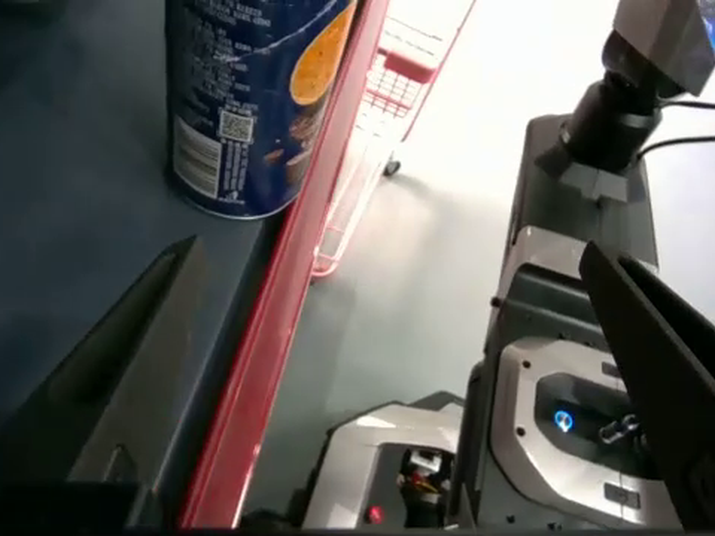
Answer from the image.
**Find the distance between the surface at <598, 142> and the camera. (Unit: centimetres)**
52.5 centimetres

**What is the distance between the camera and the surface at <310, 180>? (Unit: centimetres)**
25.7 centimetres

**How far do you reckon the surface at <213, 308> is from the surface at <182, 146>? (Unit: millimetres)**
68 millimetres

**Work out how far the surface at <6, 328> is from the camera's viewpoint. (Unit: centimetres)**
17.4 centimetres

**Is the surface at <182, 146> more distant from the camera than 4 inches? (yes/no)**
yes

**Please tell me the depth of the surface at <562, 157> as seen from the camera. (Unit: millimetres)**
557 millimetres

